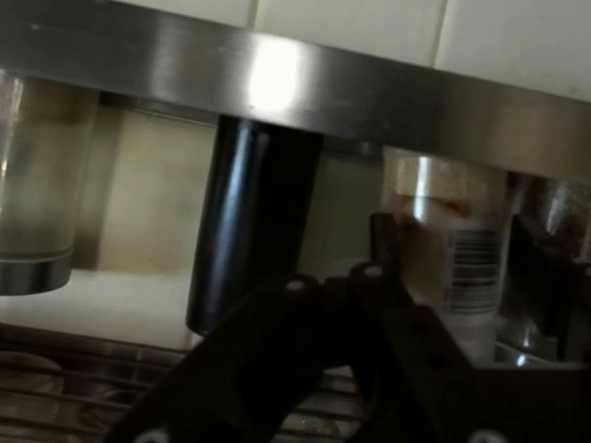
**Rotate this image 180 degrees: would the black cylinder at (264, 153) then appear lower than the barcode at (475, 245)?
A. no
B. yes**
B

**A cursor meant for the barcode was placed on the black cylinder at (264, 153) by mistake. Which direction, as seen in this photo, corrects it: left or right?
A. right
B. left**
A

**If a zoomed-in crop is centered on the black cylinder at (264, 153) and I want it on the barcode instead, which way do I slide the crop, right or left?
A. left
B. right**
B

